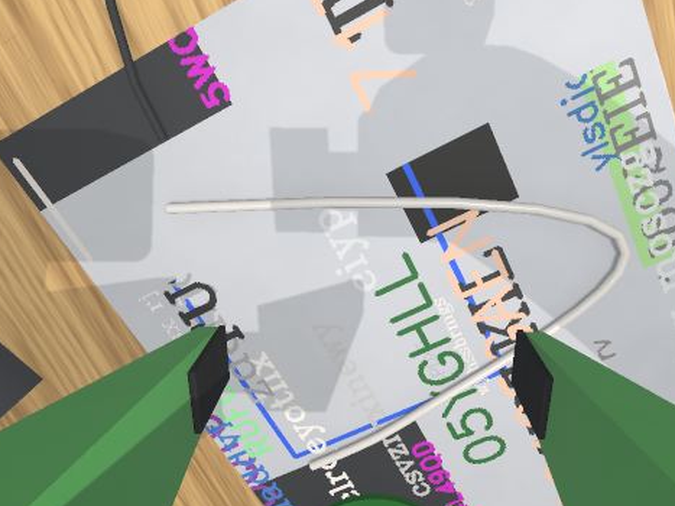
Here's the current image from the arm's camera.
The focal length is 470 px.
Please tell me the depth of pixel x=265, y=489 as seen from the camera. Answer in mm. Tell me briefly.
Approximately 292 mm.
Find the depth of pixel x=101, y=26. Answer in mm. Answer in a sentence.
It's 211 mm away.
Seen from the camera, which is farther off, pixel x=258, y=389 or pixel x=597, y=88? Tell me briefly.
Pixel x=258, y=389, by depth.
